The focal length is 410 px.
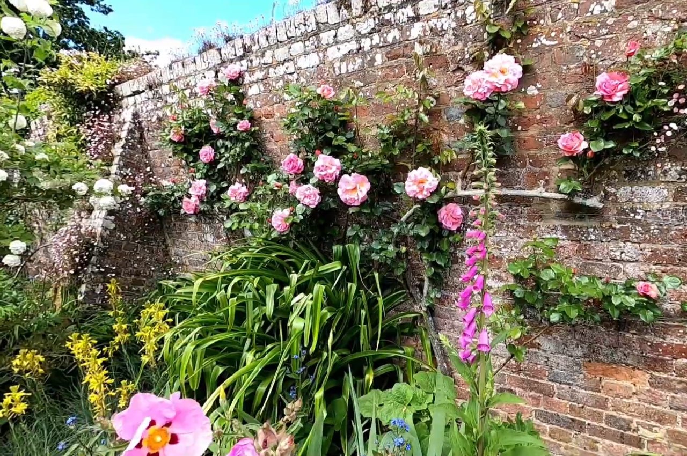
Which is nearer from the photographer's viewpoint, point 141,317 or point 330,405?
point 330,405

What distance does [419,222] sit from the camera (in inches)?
97.6

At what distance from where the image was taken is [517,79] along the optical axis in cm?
205

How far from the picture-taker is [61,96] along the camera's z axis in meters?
4.56

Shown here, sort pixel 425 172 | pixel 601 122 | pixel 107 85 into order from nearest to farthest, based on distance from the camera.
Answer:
pixel 601 122 → pixel 425 172 → pixel 107 85

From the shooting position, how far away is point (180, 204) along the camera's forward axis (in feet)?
13.0

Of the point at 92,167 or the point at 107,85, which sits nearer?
the point at 92,167

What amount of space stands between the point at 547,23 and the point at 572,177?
785mm

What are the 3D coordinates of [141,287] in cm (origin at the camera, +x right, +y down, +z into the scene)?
(-196, 58, 396)

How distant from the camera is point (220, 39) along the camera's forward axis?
13.6ft

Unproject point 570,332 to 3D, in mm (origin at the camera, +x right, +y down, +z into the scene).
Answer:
(1200, 551, 2156)

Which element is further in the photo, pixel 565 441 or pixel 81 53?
pixel 81 53

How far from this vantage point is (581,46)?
1.97 m

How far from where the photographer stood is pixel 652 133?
6.02ft

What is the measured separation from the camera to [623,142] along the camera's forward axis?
1.91 m

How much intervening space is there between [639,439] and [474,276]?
1464 millimetres

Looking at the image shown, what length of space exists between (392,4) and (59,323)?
323 centimetres

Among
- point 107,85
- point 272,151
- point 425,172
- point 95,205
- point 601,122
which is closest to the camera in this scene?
point 601,122

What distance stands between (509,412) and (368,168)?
5.47 feet

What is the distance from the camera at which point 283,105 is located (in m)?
3.12

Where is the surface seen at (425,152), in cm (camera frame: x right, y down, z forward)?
(50, -46, 248)

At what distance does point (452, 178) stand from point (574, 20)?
38.1 inches

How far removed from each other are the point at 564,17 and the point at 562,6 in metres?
0.06
